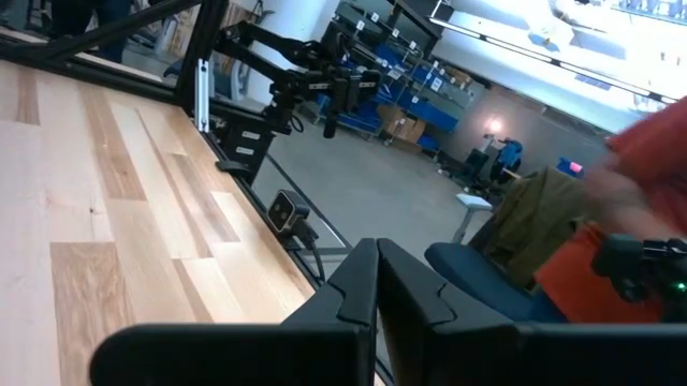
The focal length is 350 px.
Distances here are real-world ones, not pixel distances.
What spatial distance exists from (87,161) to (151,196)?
0.084m

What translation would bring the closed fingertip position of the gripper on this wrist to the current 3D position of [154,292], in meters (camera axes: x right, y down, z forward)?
(-0.167, 0.060, 0.174)

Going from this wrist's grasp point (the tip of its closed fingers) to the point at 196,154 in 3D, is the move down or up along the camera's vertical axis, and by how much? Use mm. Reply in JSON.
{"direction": "up", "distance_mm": 83}

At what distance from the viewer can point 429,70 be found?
4.433 metres

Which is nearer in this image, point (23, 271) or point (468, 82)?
point (23, 271)

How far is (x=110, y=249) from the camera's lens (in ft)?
0.979

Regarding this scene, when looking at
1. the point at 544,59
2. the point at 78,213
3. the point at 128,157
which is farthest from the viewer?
the point at 544,59

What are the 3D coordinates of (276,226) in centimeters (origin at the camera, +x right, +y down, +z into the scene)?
(-9.0, 4.0, 45.2)

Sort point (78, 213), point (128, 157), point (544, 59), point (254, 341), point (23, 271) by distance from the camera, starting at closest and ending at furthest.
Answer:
point (254, 341)
point (23, 271)
point (78, 213)
point (128, 157)
point (544, 59)

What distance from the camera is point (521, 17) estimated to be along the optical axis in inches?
159.65

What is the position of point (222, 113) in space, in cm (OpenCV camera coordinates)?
(-27.6, -18.6, 77.8)

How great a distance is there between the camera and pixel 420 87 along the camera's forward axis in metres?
4.492

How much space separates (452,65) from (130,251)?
15.495 ft

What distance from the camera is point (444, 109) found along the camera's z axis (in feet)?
14.741

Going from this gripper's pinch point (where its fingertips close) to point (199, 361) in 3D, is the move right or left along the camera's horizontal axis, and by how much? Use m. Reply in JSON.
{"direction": "left", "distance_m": 0.025}

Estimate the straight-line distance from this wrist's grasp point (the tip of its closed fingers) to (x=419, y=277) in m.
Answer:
0.033

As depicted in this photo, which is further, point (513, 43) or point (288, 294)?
point (513, 43)

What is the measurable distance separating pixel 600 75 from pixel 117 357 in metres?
5.000

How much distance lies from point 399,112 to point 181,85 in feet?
13.427

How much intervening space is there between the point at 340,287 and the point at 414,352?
19mm

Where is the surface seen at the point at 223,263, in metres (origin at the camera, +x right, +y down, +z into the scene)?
(-0.125, 0.069, 0.355)

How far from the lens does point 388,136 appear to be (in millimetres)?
4623

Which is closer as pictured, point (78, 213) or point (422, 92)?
point (78, 213)

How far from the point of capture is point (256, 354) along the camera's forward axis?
36 millimetres

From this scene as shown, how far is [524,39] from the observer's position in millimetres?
4103

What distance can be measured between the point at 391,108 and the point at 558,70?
78.77 inches

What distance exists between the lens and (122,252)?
11.93 inches
